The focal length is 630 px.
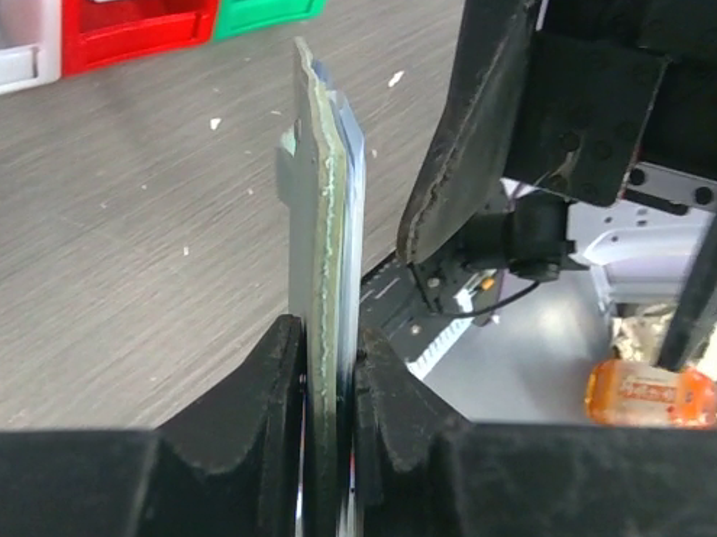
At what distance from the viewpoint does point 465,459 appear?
0.035 m

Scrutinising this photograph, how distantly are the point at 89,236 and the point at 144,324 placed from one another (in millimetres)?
75

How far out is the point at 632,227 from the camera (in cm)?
56.2

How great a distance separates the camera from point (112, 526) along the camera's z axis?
3.2 cm

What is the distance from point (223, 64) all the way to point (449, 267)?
1.061 feet

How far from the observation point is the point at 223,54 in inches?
19.78

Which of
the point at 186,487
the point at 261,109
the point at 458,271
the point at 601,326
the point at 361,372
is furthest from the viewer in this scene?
the point at 601,326

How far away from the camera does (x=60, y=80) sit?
1.345ft

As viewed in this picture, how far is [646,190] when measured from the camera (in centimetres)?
20.1

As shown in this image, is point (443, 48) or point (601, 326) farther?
point (601, 326)

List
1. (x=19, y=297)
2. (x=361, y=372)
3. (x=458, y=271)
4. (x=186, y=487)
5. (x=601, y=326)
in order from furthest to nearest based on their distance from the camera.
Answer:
(x=601, y=326) → (x=458, y=271) → (x=19, y=297) → (x=361, y=372) → (x=186, y=487)

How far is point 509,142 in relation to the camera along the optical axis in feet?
0.665

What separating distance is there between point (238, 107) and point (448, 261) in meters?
0.288

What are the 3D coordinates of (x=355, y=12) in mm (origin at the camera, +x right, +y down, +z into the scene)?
(-3, -255, 613)

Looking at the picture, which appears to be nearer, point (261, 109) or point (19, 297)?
point (19, 297)

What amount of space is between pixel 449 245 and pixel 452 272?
31 millimetres

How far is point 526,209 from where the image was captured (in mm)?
631

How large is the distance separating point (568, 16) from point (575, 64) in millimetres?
16

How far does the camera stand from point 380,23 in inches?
25.13

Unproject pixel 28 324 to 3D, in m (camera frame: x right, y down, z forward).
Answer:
(-0.213, 0.036, 0.394)

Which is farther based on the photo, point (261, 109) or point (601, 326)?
point (601, 326)

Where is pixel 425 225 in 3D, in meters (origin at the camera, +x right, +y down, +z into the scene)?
(0.016, -0.011, 0.156)

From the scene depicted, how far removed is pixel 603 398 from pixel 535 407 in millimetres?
139
